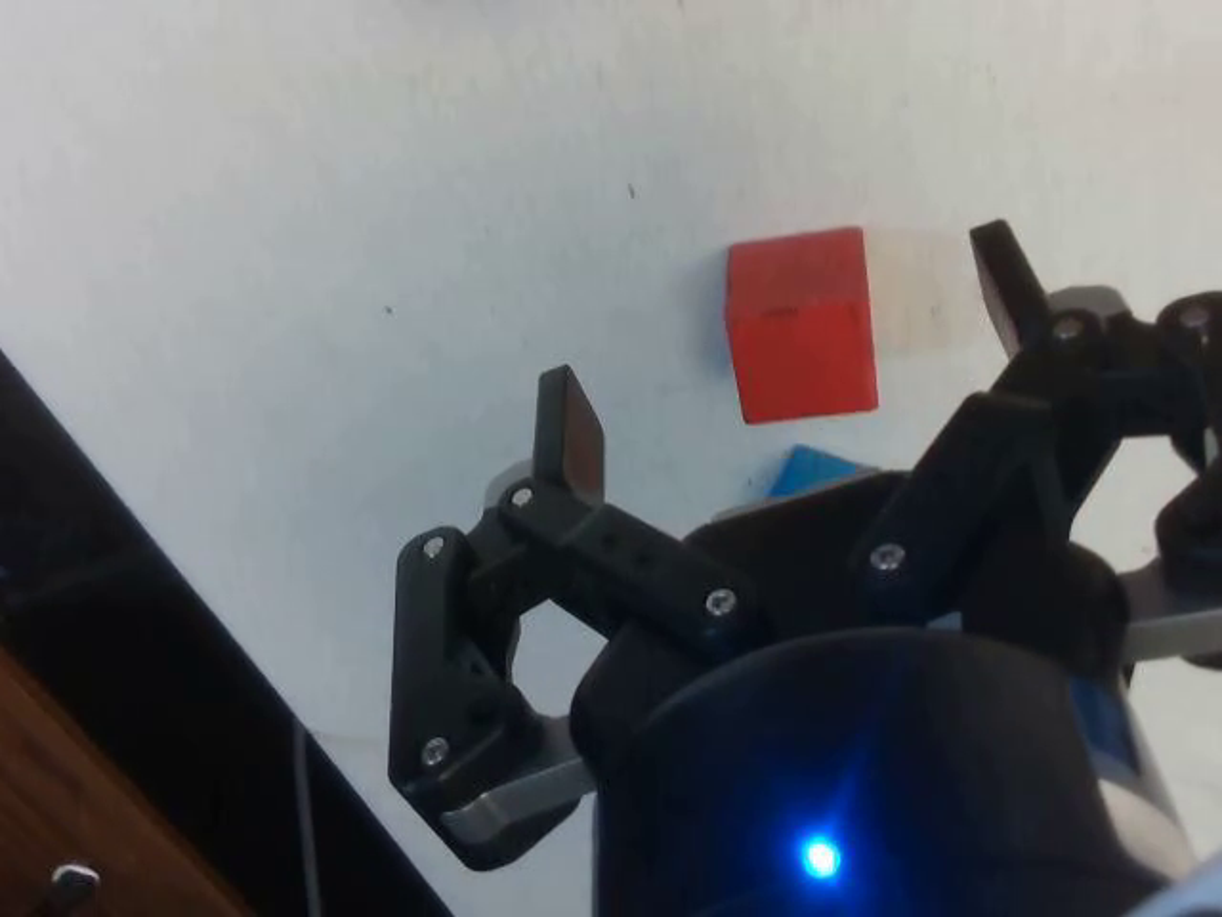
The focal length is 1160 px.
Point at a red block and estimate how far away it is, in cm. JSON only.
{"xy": [795, 287], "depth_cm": 39.8}
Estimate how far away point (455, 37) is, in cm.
39.2
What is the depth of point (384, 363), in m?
0.487
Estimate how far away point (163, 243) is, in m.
0.460
